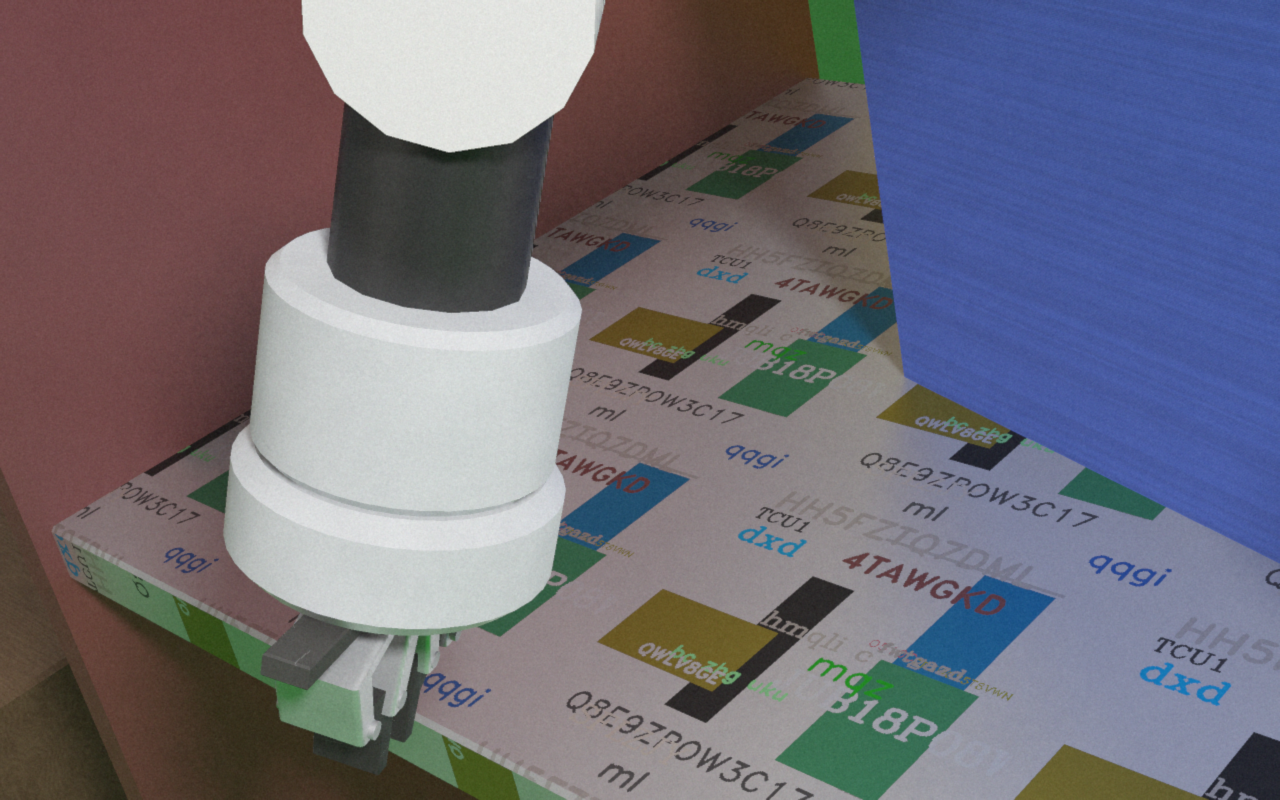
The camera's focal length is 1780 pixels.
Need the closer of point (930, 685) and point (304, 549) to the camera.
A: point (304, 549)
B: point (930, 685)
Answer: A: point (304, 549)
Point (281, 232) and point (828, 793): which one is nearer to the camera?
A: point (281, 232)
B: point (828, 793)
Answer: B: point (828, 793)
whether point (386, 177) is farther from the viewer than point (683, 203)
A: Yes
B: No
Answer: B: No
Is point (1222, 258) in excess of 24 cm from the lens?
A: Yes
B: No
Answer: A: Yes
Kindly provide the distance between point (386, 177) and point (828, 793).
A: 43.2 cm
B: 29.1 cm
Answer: B: 29.1 cm
